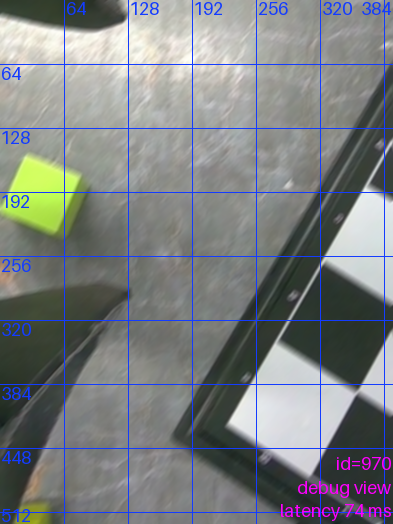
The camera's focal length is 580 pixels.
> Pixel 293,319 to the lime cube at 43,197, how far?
Approx. 10.7 cm.
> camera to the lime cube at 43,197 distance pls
Approx. 22.4 cm.
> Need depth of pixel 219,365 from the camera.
Approx. 23.1 cm.
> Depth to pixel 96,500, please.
Approx. 24.9 cm.
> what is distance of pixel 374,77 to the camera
Approx. 25.5 cm.
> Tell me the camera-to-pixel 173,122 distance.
Approx. 25.1 cm.
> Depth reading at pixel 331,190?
Approx. 23.4 cm.
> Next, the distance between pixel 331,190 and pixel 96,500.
Approx. 15.5 cm.
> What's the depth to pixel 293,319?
Approx. 23.2 cm.
